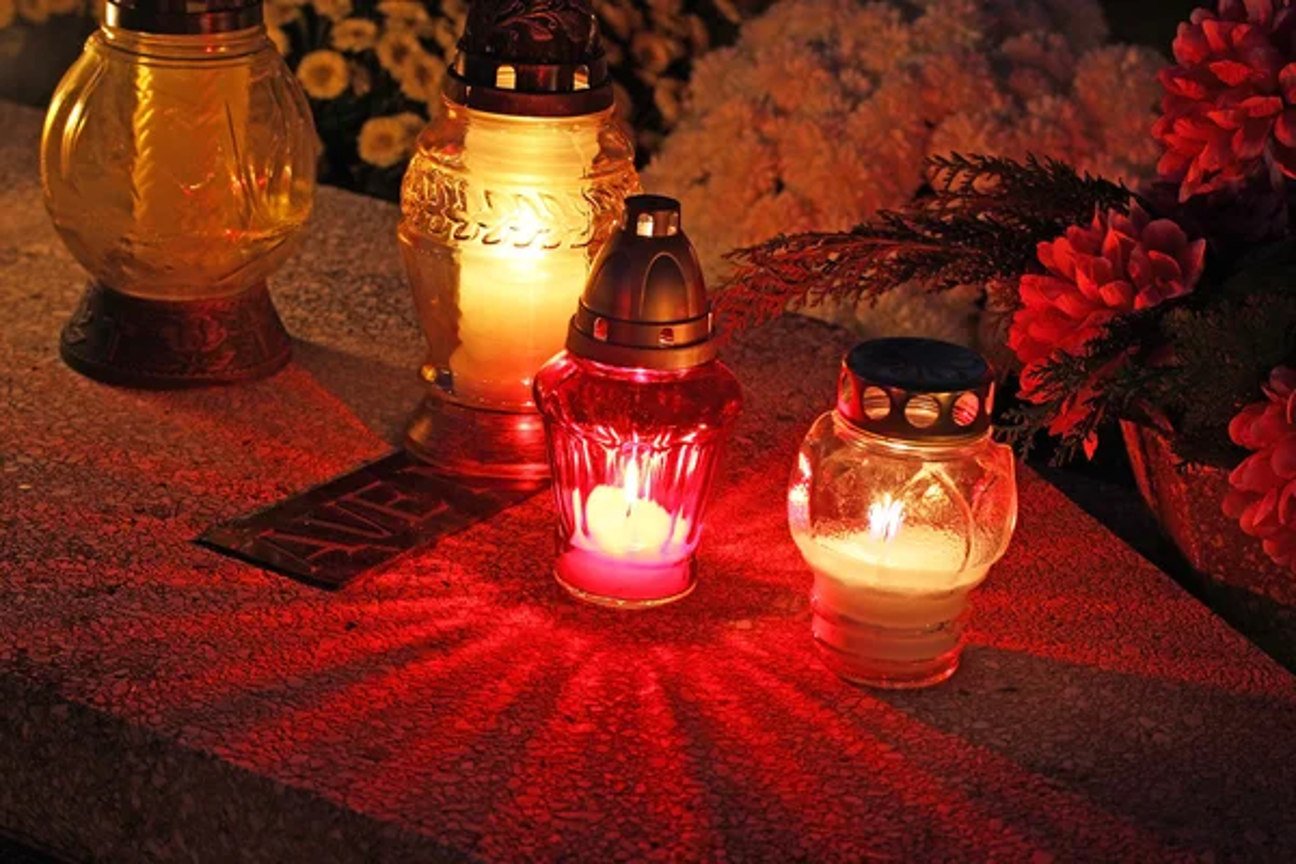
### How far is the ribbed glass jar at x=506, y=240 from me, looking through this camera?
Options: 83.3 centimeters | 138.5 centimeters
138.5 centimeters

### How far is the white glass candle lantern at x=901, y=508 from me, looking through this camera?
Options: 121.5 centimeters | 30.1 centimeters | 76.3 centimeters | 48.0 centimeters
121.5 centimeters

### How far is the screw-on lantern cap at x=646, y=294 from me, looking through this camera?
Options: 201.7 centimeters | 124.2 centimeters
124.2 centimeters

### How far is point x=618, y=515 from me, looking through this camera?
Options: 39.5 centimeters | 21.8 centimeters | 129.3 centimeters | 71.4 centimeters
129.3 centimeters

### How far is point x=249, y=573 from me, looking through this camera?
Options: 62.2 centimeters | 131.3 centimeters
131.3 centimeters

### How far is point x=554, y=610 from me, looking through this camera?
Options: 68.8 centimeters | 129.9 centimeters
129.9 centimeters

